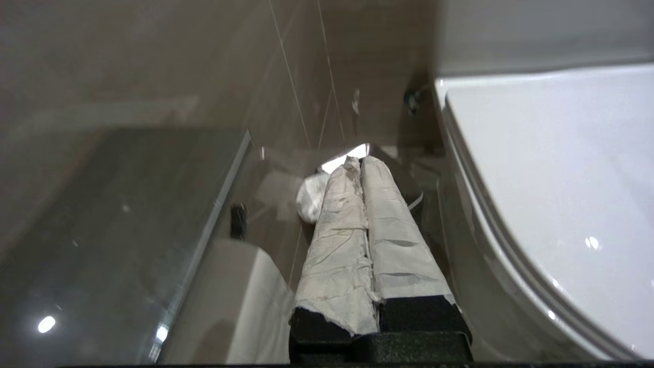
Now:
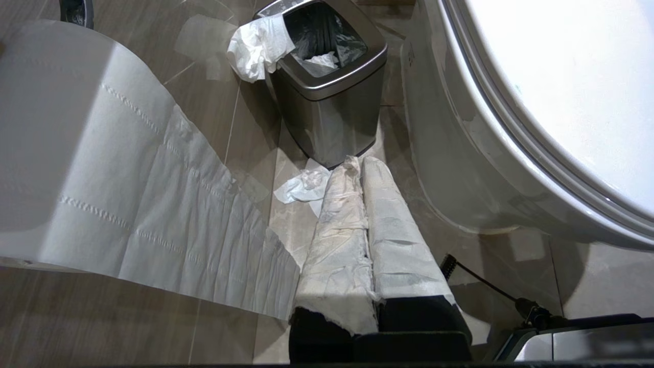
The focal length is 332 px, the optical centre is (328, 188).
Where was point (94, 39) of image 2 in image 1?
[249, 249]
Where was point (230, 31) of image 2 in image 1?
[297, 184]
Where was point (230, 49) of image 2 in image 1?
[298, 199]
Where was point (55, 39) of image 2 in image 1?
[231, 250]
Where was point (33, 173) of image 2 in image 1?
[218, 331]
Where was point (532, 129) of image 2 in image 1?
[544, 281]
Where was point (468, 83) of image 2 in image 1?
[489, 237]
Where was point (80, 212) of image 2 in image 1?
[236, 355]
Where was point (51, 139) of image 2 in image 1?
[226, 310]
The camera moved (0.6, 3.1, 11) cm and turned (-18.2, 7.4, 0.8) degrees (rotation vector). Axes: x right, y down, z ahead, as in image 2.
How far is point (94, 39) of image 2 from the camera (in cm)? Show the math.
Match in image 1: (249, 249)
Lens distortion: small
With the camera's turn undone = (249, 249) rotated by (18.2, -7.4, -0.8) degrees = (203, 144)
Disparity in x = 203 - 94 = 109 px
Pixels from centre = 203 - 328 = -125 px
Depth = (focal length × move right - pixels from centre × move ahead) / disparity = (332 × 0.6 - (-125) × 11) / 109 = (199.2 - (-1375)) / 109 = 1574.2 / 109 = 14.4 cm
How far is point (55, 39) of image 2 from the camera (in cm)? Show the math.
Match in image 1: (231, 250)
Lens distortion: small
With the camera's turn undone = (231, 250) rotated by (18.2, -7.4, -0.8) degrees = (183, 146)
Disparity in x = 183 - 55 = 128 px
Pixels from centre = 183 - 328 = -145 px
Depth = (focal length × move right - pixels from centre × move ahead) / disparity = (332 × 0.6 - (-145) × 11) / 128 = (199.2 - (-1595)) / 128 = 1794.2 / 128 = 14.0 cm
